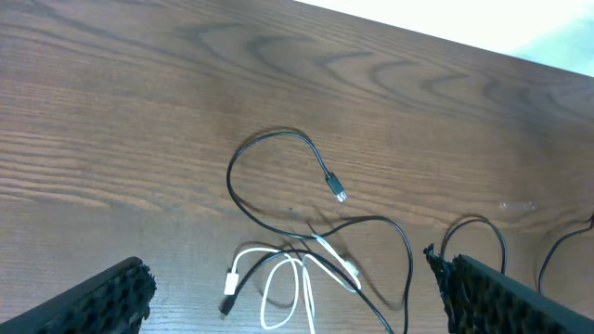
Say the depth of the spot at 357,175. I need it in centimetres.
Roughly 46.6 centimetres from the viewpoint.

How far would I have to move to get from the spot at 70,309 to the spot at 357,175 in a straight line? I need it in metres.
approx 0.426 metres

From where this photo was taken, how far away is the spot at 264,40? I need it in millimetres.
It's 464 millimetres away.

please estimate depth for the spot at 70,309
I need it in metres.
The depth is 0.064 metres.

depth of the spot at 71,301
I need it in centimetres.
6.6 centimetres, roughly.

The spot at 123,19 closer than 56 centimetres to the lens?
Yep.

